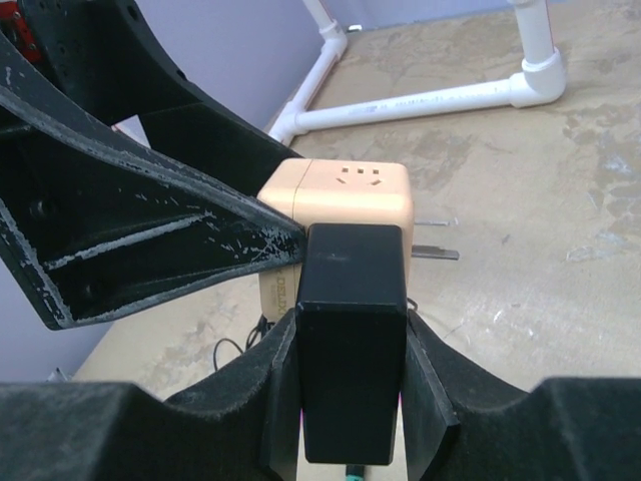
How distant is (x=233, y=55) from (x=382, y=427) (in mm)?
678

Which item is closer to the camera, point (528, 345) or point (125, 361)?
point (528, 345)

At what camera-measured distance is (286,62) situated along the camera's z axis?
75.5 cm

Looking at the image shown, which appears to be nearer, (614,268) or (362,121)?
(614,268)

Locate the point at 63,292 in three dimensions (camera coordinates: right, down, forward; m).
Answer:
(-0.080, 0.016, 0.143)

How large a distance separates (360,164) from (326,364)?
0.09 meters

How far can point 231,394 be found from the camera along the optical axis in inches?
3.16

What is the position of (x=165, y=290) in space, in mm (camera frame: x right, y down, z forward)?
(-52, 17, 151)

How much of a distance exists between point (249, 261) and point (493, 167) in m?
0.33

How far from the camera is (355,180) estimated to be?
0.539 ft

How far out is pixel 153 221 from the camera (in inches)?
5.60

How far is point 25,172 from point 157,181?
0.04 m

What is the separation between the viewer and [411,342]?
11.3 cm

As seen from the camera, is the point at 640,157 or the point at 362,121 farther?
the point at 362,121

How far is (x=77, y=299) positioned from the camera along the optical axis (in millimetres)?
147

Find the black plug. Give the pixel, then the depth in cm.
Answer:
(350, 291), 11.7 cm

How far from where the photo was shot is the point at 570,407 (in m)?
0.04

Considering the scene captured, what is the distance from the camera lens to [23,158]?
0.434 feet
